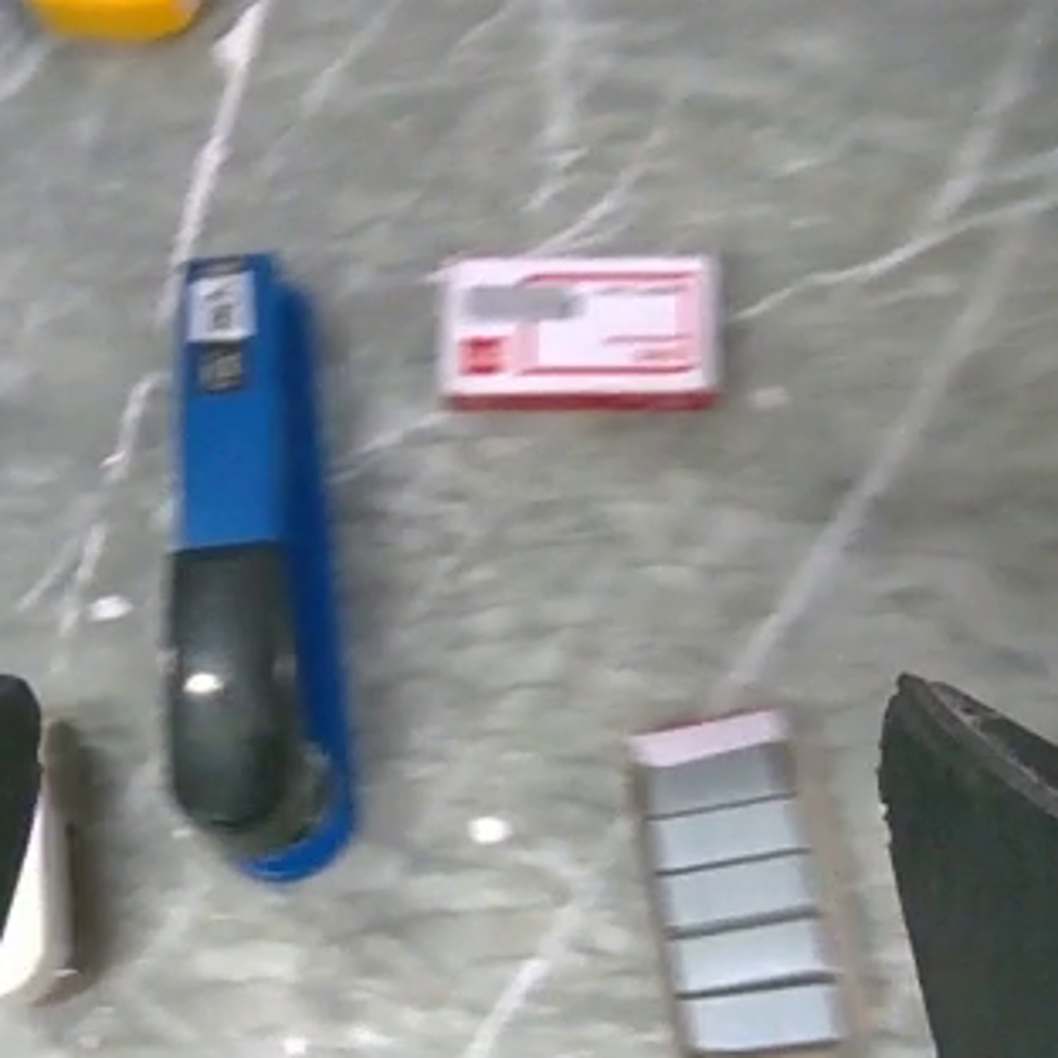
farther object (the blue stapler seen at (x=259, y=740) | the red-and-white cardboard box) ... The red-and-white cardboard box
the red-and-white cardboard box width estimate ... 39 millimeters
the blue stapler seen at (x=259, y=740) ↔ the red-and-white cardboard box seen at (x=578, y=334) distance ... 133 millimeters
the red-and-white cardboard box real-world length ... 70 millimeters
